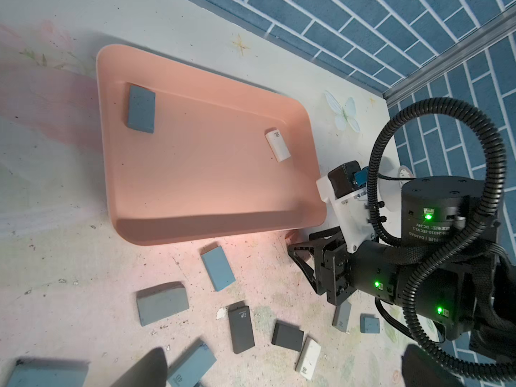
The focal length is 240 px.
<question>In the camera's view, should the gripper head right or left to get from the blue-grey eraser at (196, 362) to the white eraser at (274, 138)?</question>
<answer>right</answer>
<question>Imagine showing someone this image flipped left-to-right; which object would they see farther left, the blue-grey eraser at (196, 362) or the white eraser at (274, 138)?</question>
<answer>the white eraser</answer>
